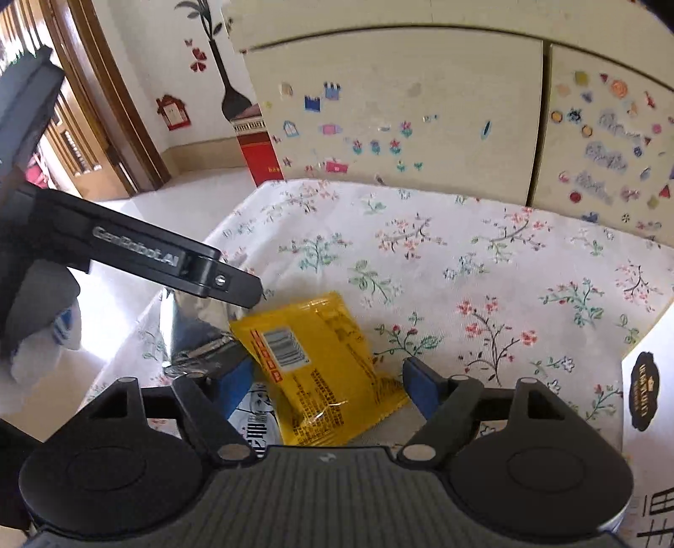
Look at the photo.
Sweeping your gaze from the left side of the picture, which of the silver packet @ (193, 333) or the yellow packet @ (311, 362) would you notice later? the yellow packet
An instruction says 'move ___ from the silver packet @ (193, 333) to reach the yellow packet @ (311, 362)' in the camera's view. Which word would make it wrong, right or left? left
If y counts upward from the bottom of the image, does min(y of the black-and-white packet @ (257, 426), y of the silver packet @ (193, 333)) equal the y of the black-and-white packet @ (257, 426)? yes
